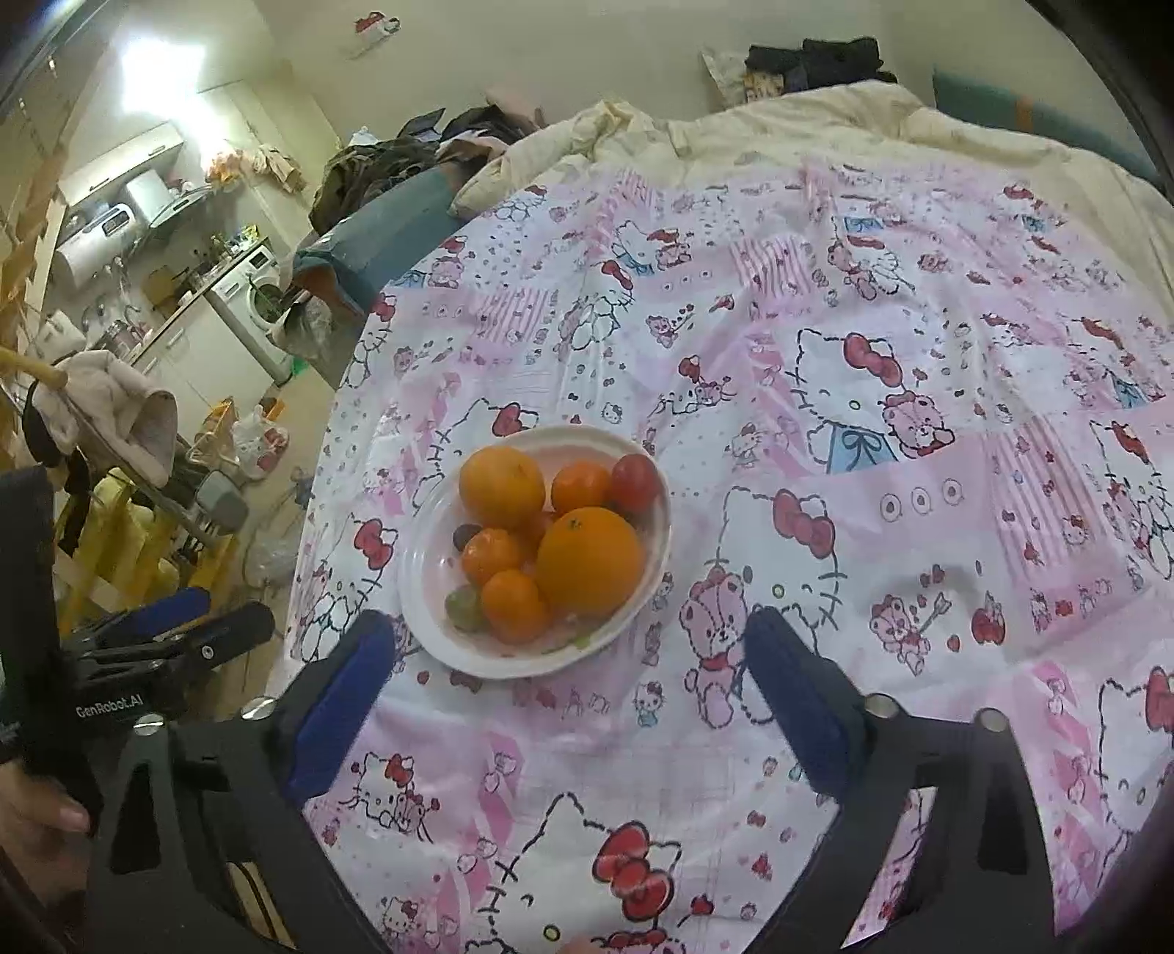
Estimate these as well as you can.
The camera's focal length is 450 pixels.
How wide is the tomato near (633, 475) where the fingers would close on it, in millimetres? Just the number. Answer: 31
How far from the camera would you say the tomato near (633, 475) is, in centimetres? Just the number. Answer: 27.6
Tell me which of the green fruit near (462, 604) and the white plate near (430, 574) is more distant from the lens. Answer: white plate
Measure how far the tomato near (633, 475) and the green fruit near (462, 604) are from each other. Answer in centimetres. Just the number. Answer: 13.5
